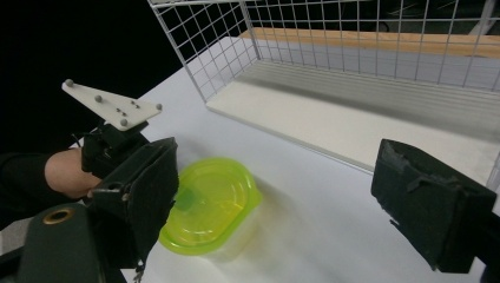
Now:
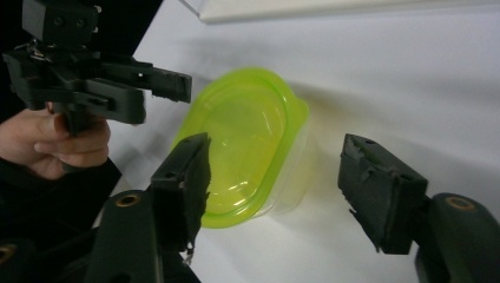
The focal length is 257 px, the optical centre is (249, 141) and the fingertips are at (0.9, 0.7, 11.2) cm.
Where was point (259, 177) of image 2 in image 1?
[220, 230]
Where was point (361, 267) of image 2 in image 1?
out of view
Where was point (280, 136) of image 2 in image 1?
[241, 207]
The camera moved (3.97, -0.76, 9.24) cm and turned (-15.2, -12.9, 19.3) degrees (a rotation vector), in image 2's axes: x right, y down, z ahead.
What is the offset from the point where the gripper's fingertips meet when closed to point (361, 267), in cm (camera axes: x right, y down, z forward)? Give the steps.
Match in image 1: out of view, so can't triangulate
Depth ≈ 14.2 cm
Right of the camera = (x - centre x) × depth / focal length = (361 - 249) × 14.2 / 257 = 6.2 cm
Down from the camera = (y - centre y) × depth / focal length = (267 - 141) × 14.2 / 257 = 7.0 cm
From the fingertips = (right, down, depth) - fingertips = (6.2, 7.0, 14.2) - (0.9, 0.7, 11.2) = (5.3, 6.3, 3.0) cm
Between the fingers? no
